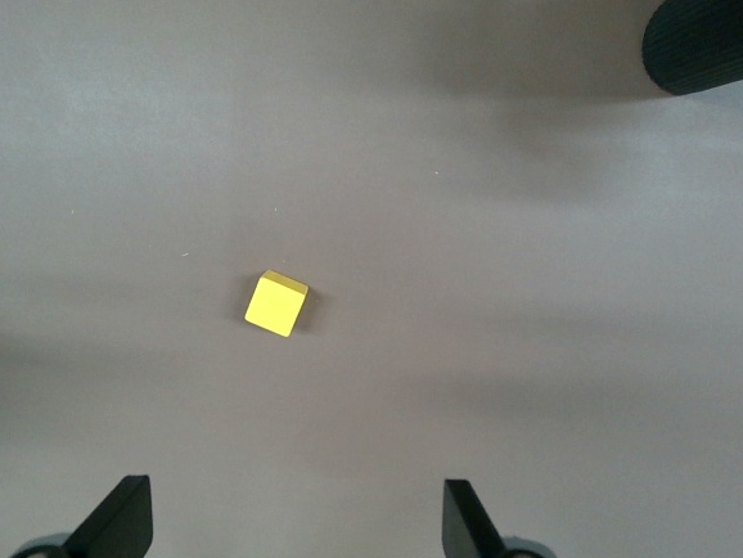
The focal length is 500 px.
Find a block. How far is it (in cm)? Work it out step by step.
Location: (275, 302)
Edges: (266, 330), (287, 276)
Span in the image = √((287 − 266)² + (330 − 276)²) = 58 px
Actual span ≈ 6.3 cm
Depth = focal length × actual span / span in the image = 500 × 6.3 / 58 = 54.3 cm
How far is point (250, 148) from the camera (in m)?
0.52
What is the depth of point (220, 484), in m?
0.62
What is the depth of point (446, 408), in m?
0.59
